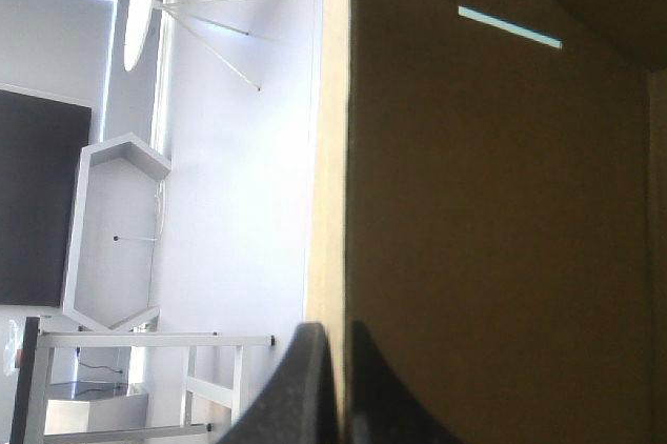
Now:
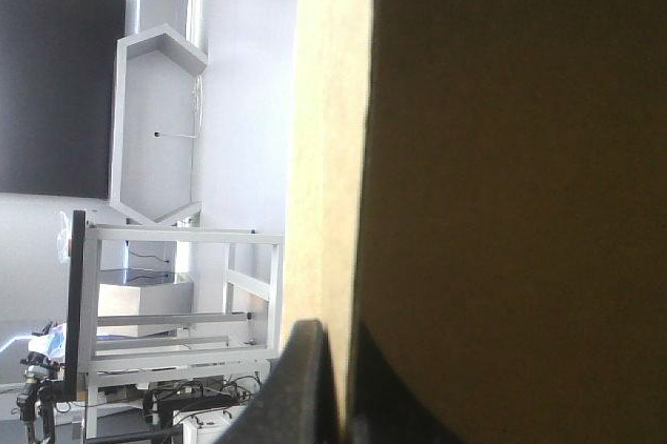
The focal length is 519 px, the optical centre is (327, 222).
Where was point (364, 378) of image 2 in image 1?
on the gripper
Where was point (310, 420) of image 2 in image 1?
on the gripper
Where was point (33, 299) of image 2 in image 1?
out of view
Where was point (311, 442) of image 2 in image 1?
on the gripper
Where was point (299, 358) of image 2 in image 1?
on the gripper
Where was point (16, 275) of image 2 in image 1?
out of view
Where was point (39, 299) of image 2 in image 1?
out of view
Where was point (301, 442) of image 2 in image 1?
on the gripper
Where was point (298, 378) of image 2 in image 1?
on the gripper
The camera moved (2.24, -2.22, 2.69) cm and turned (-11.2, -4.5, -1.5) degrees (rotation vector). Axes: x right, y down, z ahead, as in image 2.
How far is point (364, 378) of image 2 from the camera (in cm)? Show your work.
In image 1: it moves with the camera, so can't triangulate
Estimated depth ≈ 9.0 cm
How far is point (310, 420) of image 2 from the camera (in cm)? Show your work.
In image 1: it moves with the camera, so can't triangulate
Estimated depth ≈ 7.8 cm
